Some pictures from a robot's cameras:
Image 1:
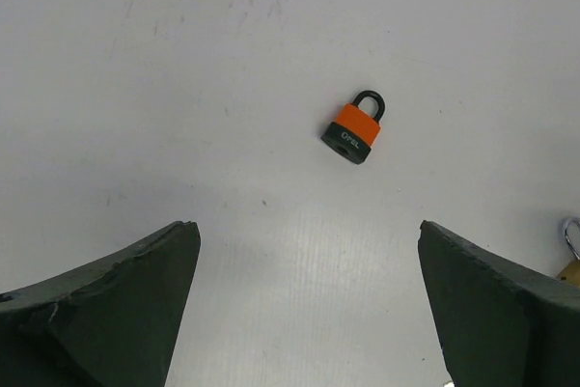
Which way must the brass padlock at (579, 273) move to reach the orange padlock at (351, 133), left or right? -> left
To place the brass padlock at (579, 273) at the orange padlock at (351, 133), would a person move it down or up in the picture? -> up
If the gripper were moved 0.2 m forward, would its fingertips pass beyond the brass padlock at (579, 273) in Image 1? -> yes
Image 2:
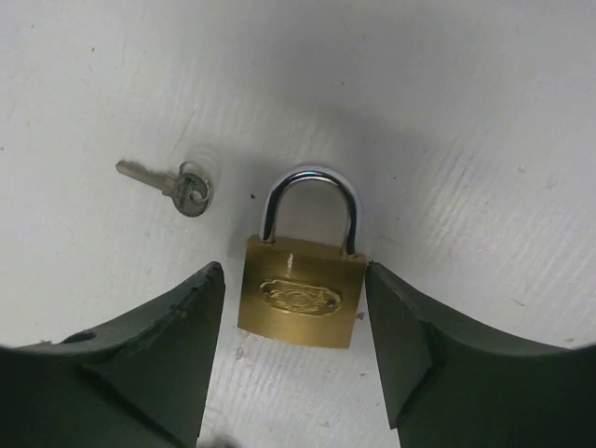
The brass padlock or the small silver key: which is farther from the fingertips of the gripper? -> small silver key
